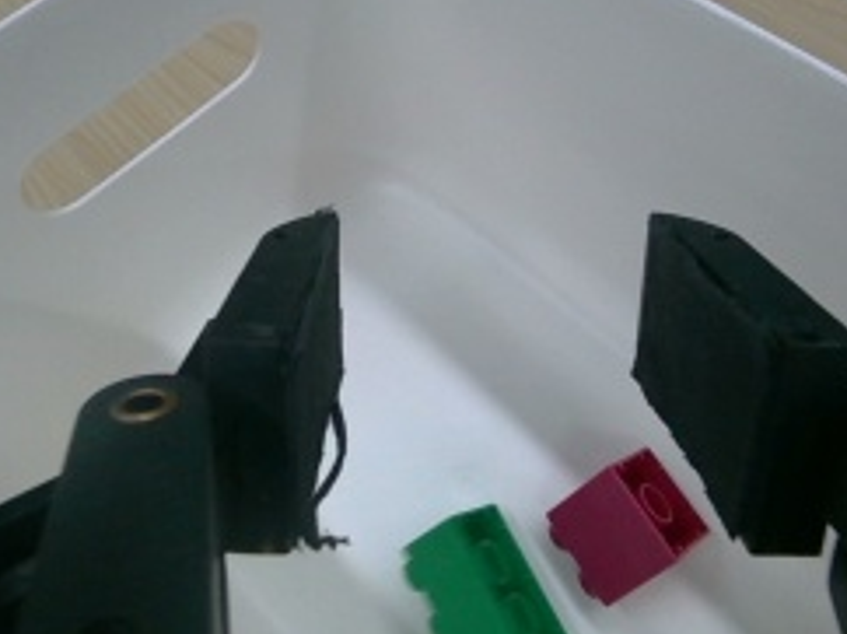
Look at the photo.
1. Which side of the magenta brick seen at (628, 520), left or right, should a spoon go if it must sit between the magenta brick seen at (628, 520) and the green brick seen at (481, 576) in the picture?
left
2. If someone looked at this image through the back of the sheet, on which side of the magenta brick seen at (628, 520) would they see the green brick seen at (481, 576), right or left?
right
